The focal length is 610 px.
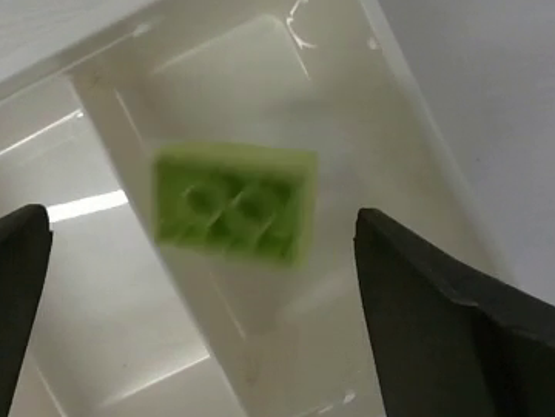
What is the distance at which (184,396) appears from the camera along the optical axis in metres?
0.255

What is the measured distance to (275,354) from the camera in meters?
0.250

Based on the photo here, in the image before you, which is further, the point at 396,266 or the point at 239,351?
the point at 239,351

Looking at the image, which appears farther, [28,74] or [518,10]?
[518,10]

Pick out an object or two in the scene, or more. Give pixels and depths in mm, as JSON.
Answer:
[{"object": "tray", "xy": [225, 79], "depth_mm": 248}, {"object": "yellow-green brick", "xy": [236, 203], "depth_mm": 160}]

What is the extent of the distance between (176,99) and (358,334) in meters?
0.117

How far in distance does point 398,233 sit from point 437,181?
0.205 ft

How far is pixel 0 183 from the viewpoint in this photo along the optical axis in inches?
9.83

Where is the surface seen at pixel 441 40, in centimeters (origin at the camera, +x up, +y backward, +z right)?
(7.0, -25.4, 6.9)

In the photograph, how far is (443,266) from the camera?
0.350 feet

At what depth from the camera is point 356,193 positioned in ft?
0.842

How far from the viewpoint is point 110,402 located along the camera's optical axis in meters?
0.270

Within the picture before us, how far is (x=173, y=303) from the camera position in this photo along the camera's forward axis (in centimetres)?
26.3

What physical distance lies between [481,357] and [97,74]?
16.8 cm

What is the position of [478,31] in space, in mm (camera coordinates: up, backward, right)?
(74, -254, 84)

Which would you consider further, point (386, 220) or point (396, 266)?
point (386, 220)

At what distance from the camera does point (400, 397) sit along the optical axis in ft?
0.360

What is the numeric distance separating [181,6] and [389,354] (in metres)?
0.116
